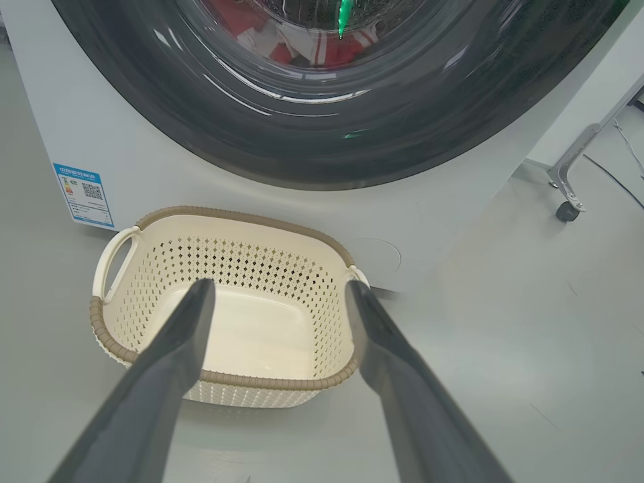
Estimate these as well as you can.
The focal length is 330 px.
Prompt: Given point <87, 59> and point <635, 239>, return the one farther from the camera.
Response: point <635, 239>

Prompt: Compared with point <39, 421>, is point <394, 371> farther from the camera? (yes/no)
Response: no

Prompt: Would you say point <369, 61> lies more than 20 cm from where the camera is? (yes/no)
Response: yes

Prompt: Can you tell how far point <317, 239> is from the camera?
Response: 46.7 cm

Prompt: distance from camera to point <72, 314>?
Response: 41.8 cm

